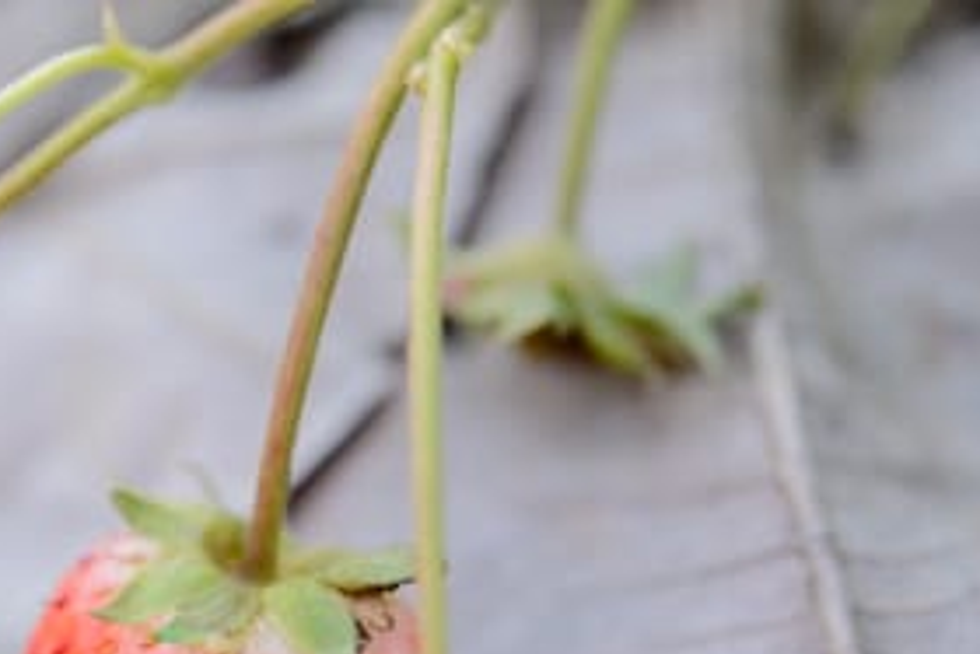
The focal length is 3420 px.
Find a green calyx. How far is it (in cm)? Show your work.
Position in the image: (239, 599)
Opposite edges: (141, 568), (407, 582)
Apparent span = sqrt((407 - 141)^2 + (582 - 568)^2) = 266 px
Physical span ≈ 1.8 cm
Depth = focal length * physical span / apparent span = 3420 * 1.8 / 266 = 23.1 cm
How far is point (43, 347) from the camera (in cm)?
27.7
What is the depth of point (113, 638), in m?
0.236
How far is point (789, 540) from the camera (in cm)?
24.9
